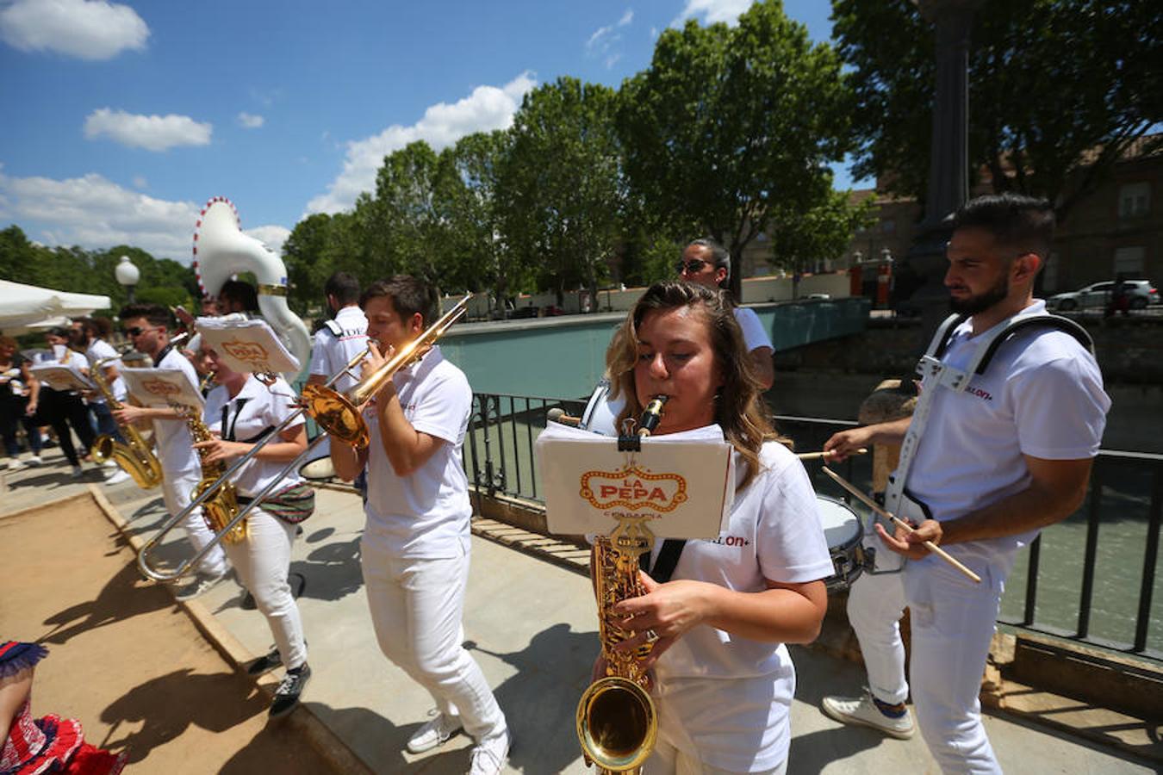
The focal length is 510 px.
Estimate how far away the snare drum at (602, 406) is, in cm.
209.8
